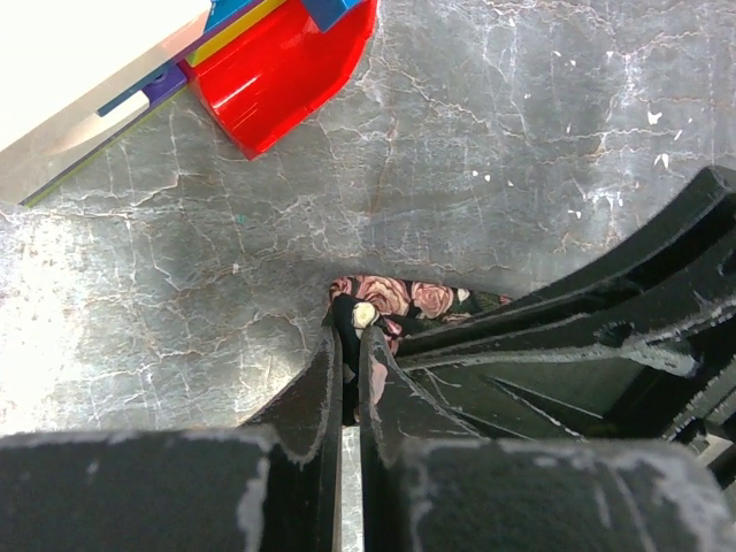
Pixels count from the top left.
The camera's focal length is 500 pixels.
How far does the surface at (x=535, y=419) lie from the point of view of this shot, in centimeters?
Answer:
I'd say 16.0 cm.
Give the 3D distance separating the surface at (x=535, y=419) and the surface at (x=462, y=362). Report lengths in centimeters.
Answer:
Around 2.9 cm.
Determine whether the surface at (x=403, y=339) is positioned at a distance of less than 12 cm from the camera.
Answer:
no
